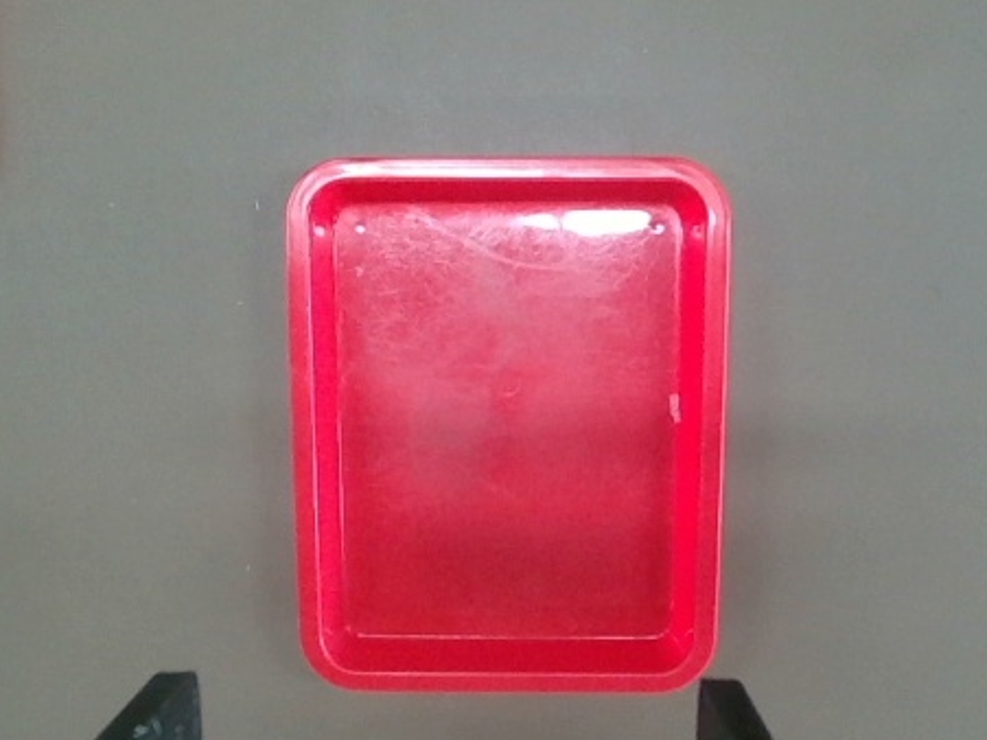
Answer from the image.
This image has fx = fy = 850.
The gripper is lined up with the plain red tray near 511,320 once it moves 1.3 cm to the right and 5.9 cm up.
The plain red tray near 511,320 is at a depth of 54.2 cm.
